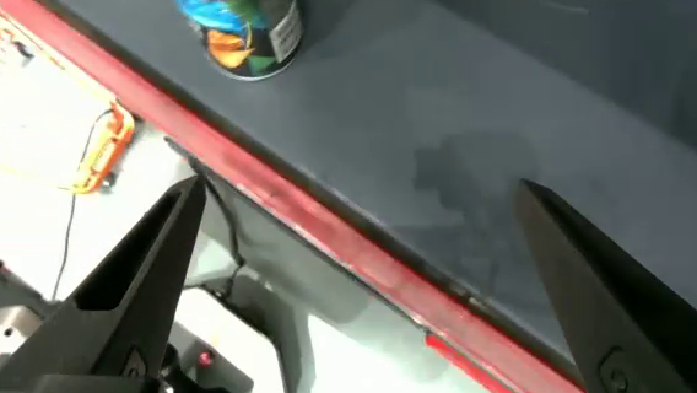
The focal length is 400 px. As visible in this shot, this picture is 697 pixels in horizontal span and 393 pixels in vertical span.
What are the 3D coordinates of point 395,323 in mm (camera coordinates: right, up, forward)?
(134, -364, 1144)

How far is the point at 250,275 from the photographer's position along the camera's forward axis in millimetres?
1224

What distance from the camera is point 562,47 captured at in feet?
0.875

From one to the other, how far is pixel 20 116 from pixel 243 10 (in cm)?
154.8

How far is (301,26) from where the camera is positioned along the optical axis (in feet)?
0.874

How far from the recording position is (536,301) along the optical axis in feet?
0.756

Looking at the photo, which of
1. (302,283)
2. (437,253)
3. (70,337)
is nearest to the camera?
(70,337)

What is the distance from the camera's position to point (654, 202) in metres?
0.241

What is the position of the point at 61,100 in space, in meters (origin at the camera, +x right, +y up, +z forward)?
(-0.967, 0.325, 1.307)

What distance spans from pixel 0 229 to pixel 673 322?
1.651 metres

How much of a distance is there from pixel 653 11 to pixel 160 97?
0.331 metres

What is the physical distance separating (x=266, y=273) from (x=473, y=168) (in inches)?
41.69

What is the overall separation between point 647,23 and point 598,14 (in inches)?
1.22

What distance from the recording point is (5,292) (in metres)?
0.373

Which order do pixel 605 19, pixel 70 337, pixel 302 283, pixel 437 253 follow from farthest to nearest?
pixel 302 283
pixel 605 19
pixel 437 253
pixel 70 337

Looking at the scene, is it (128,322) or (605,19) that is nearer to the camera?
(128,322)

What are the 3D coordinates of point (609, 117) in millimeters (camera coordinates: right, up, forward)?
(162, 49, 254)

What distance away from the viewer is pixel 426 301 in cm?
24.4

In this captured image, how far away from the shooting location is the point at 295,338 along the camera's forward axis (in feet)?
3.719

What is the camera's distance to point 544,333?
22.6 centimetres

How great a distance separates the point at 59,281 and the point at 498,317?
1.341 metres

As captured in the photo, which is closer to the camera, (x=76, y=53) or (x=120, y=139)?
(x=76, y=53)

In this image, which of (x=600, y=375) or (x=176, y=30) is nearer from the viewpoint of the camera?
(x=600, y=375)
